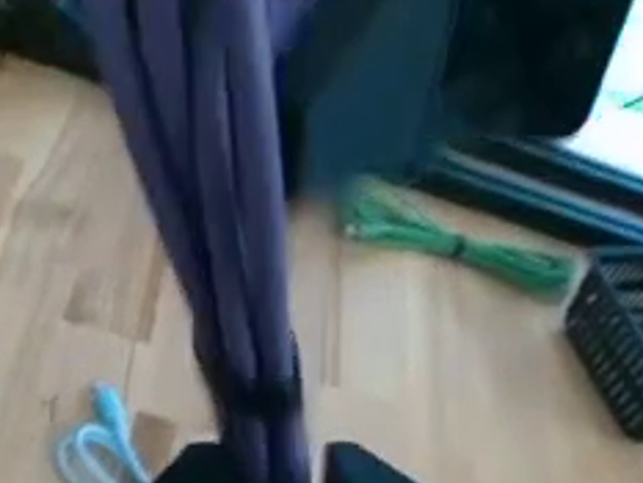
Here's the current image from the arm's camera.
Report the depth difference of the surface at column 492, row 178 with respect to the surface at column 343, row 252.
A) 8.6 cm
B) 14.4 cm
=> A
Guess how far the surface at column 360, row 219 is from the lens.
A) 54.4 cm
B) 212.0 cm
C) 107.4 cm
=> A
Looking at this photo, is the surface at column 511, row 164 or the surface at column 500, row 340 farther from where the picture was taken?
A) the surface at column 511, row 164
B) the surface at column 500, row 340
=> A
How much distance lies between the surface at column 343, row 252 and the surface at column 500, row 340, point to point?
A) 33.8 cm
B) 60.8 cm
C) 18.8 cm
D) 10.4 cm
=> D
